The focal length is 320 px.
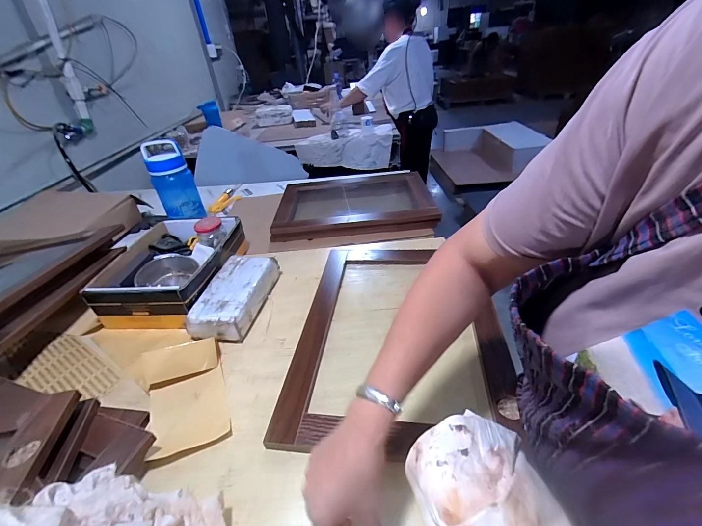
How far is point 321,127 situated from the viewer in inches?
88.92

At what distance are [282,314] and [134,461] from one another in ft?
1.047

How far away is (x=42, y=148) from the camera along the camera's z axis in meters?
1.222

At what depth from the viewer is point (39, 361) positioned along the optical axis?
23.62 inches

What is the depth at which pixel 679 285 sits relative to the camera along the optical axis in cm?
18.2

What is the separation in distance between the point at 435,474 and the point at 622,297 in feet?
0.623

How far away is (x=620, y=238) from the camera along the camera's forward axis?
224mm

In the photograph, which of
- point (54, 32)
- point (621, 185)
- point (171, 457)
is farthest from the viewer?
point (54, 32)

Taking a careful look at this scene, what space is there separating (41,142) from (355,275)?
4.405ft

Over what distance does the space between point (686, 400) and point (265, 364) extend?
0.513 metres

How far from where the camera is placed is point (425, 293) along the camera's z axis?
13.13 inches

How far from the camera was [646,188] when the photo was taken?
191mm

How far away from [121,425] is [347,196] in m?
0.900

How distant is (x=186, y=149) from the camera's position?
196.6cm

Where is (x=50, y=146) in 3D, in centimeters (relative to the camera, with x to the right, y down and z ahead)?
(-113.5, -44.0, 121.8)

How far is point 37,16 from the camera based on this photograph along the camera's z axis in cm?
120.8

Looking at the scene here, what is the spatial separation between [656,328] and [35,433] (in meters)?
0.630

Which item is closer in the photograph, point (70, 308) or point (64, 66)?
point (70, 308)

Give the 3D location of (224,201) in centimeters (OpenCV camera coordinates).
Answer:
(-47.2, -22.8, 120.4)

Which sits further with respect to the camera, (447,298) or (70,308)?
(70,308)

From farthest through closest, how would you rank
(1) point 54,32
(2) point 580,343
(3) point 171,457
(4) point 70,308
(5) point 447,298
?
1. (1) point 54,32
2. (4) point 70,308
3. (3) point 171,457
4. (5) point 447,298
5. (2) point 580,343

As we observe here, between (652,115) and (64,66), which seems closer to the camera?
(652,115)

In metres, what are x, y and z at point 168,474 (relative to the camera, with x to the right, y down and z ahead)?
(-0.240, 0.278, 0.424)
